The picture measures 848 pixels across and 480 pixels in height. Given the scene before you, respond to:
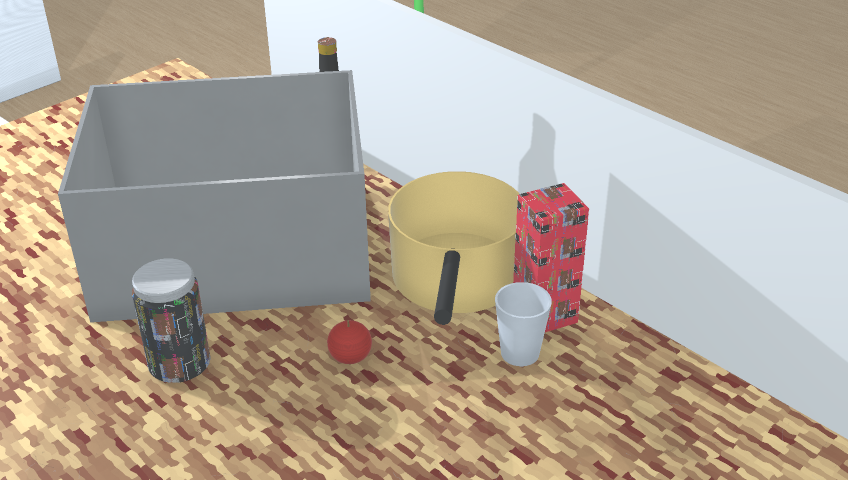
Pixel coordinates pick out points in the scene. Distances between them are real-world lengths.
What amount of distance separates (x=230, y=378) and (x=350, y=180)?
0.309 meters

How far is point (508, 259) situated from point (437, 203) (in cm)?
18.9

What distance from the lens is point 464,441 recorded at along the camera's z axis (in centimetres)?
133.6

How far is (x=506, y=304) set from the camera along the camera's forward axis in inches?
56.92

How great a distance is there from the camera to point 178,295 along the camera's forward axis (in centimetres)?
134.5

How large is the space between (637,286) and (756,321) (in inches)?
8.99

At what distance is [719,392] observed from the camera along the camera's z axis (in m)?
1.402

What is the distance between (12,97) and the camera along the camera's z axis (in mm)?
3802

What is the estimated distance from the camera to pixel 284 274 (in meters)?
1.513

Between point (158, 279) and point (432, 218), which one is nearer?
point (158, 279)

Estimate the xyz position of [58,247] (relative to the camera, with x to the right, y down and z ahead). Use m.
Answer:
(-0.570, 0.012, 1.672)

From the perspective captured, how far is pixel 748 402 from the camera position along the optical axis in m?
1.387

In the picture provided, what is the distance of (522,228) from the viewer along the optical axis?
1440 millimetres

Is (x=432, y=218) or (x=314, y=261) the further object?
(x=432, y=218)

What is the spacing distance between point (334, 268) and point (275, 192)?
152 mm

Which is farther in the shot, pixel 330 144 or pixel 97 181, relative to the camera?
pixel 330 144

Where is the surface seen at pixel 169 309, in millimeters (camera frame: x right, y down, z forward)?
(-319, 87, 1345)
